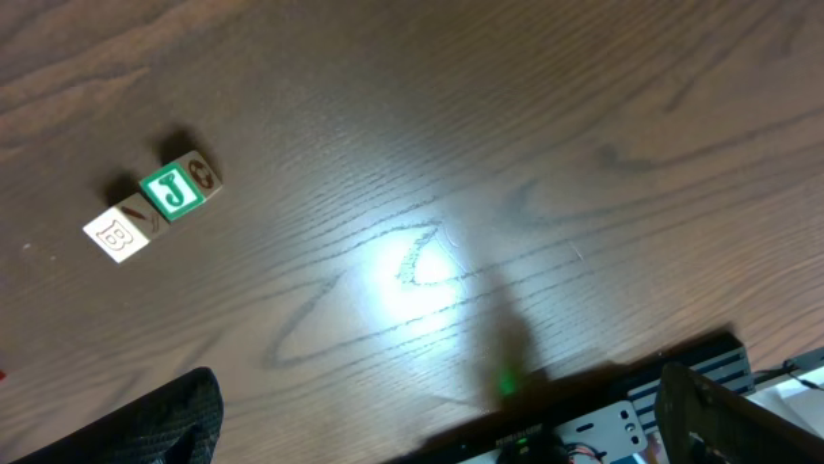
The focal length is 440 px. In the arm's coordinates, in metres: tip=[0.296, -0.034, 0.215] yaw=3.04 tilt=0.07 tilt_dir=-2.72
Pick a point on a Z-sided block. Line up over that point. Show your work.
Z-sided block: pixel (130, 224)
Spot straight below the gripper: (411, 166)
Offset right in the image ≈ -0.183 m
Offset up in the image ≈ -0.030 m
Image right, in the arm's axes = (cos(yaw), sin(yaw)) = (cos(3.04), sin(3.04)) = (-0.995, 0.101)
Image up, in the arm's axes = (-sin(yaw), cos(yaw)) = (-0.101, -0.995)
Move = offset right * image right + offset up * image up = -0.183 * (-0.995, 0.101) + (-0.030) * (-0.101, -0.995) = (0.185, 0.011) m
Target = tip + move = (0.296, -0.034) + (0.185, 0.011) = (0.481, -0.023) m
Distance to move = sqrt(0.185^2 + 0.011^2) = 0.185 m
Already lined up (within 0.02 m)? 0.185 >= 0.02, so no
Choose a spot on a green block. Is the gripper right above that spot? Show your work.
Green block: pixel (170, 189)
Spot straight below the gripper: (411, 166)
Offset right in the image ≈ -0.152 m
Offset up in the image ≈ -0.006 m
Image right, in the arm's axes = (cos(yaw), sin(yaw)) = (cos(3.04), sin(3.04)) = (-0.995, 0.101)
Image up, in the arm's axes = (-sin(yaw), cos(yaw)) = (-0.101, -0.995)
Move = offset right * image right + offset up * image up = -0.152 * (-0.995, 0.101) + (-0.006) * (-0.101, -0.995) = (0.152, -0.009) m
Target = tip + move = (0.296, -0.034) + (0.152, -0.009) = (0.448, -0.043) m
Distance to move = sqrt(0.152^2 + (-0.009)^2) = 0.152 m
Lined up (within 0.02 m)? 0.152 >= 0.02, so no
